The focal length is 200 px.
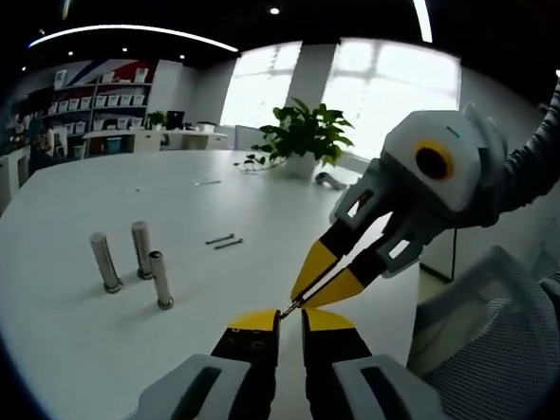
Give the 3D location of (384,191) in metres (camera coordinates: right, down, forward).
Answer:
(0.081, -0.015, 0.140)

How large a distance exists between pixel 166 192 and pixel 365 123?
8.468 ft

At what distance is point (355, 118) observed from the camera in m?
2.38

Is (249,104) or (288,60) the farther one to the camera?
(249,104)

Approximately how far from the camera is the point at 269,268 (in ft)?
0.88

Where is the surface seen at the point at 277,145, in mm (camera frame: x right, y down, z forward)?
(-11, -277, 831)

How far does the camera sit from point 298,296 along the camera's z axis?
0.452ft

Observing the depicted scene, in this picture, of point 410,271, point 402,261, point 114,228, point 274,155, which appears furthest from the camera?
point 274,155

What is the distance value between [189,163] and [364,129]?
2.33 meters

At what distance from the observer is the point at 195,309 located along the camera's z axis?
0.17m

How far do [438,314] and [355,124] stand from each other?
267.0 cm

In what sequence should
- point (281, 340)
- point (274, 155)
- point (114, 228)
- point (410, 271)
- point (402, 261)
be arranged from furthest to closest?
point (274, 155), point (410, 271), point (114, 228), point (281, 340), point (402, 261)

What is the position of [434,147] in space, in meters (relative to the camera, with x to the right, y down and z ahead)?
(0.086, -0.037, 0.085)

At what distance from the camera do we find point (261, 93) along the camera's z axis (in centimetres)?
343.1

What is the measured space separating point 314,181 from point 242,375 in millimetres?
895

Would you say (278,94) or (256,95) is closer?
(278,94)

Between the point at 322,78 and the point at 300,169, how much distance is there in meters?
2.39

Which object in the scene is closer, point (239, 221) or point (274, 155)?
point (239, 221)

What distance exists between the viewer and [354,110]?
2359mm

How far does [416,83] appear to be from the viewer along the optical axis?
1.73 metres

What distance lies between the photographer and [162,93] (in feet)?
12.85

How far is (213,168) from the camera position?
2.446ft

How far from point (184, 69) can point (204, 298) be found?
6.16 meters
